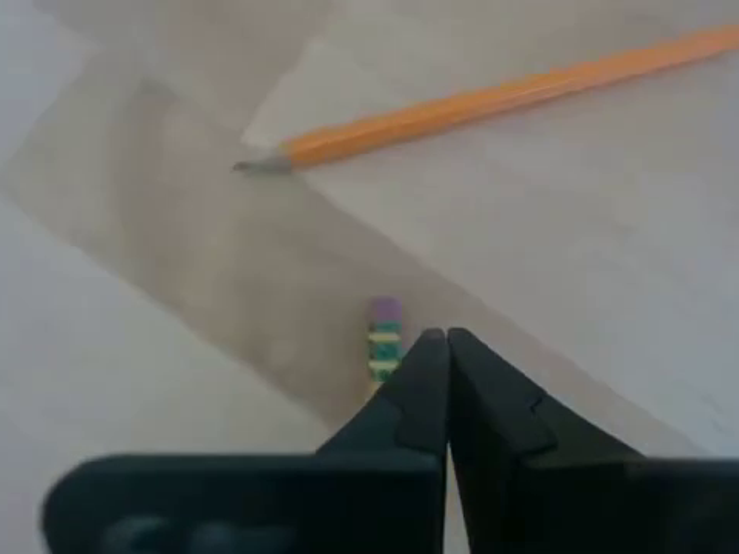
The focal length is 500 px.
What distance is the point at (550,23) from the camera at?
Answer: about 0.135 meters
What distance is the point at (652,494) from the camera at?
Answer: about 0.033 meters
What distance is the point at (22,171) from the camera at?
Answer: about 0.139 meters
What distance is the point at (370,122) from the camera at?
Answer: about 0.133 meters
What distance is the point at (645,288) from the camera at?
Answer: about 0.126 meters
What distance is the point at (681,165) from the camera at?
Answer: about 0.129 meters
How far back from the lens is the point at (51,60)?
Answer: about 0.142 meters
